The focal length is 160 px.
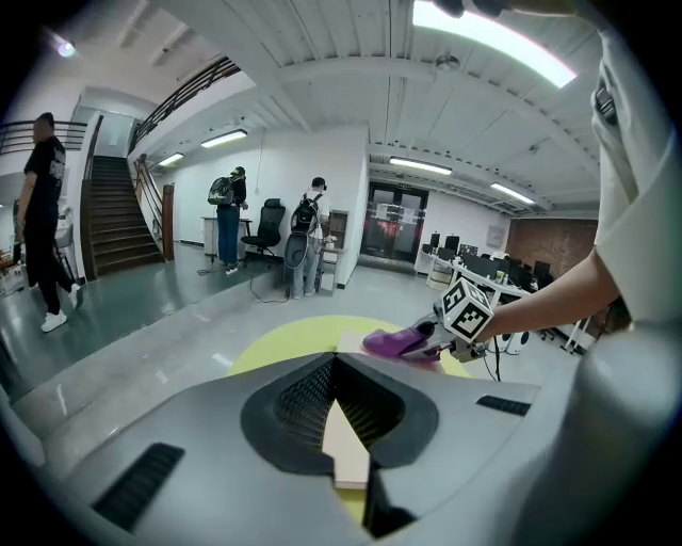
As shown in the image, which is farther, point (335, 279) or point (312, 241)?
point (335, 279)

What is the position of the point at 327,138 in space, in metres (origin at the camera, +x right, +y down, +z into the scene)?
(-0.153, -2.241, 2.208)

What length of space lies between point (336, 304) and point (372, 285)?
49.21 inches

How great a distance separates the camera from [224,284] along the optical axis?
1.660m

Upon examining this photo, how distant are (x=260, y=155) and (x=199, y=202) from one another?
2039 millimetres

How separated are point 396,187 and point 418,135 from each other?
7.211 feet

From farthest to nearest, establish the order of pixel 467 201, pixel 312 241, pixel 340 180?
pixel 467 201
pixel 340 180
pixel 312 241

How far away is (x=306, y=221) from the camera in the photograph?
1903 mm

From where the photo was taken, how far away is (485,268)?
1.693m

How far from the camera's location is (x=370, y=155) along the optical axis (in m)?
3.105

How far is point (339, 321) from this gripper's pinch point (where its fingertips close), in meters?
0.461

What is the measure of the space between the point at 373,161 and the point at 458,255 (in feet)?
9.540

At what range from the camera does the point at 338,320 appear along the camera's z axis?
562mm

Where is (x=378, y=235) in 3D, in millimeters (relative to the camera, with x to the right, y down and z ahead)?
(1265, -1141, 4703)

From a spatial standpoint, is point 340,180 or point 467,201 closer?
point 340,180

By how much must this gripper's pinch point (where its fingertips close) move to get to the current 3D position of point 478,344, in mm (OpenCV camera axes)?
(252, 79, 113)

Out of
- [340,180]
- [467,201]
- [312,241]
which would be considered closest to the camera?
[312,241]

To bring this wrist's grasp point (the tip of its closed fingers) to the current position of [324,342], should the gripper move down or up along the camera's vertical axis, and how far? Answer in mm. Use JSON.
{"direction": "down", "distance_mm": 150}

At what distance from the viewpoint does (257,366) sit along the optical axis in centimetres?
31.9

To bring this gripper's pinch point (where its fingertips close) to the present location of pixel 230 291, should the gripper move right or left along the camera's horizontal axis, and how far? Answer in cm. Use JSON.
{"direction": "left", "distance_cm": 118.8}

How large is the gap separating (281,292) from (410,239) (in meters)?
3.974

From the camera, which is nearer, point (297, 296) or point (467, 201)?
point (297, 296)

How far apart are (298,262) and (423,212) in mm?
4090

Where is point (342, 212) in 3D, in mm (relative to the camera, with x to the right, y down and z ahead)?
(88, -937, 2412)

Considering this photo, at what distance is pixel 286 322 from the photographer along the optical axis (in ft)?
5.481

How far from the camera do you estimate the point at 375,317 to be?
80.33 inches

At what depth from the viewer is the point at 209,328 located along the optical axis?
1.283m
